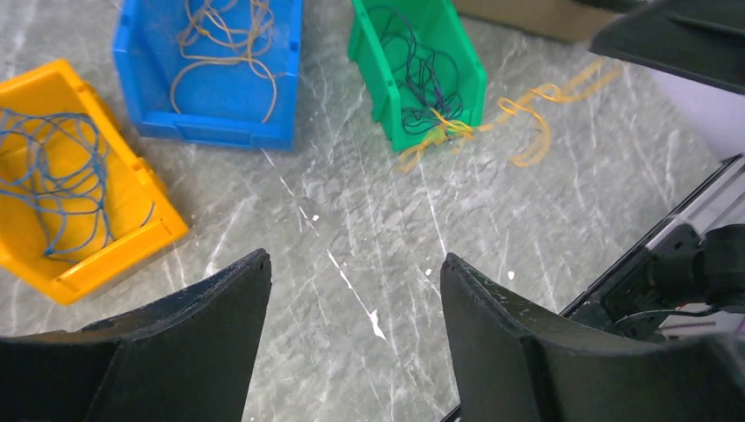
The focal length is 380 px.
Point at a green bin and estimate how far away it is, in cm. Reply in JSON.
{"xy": [423, 67], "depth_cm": 50.4}
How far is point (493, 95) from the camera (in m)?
0.526
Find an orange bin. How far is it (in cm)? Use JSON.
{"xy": [70, 199], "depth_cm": 37.1}
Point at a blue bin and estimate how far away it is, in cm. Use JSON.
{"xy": [215, 92], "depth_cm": 43.2}
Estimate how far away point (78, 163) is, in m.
0.381
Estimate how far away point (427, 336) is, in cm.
41.8
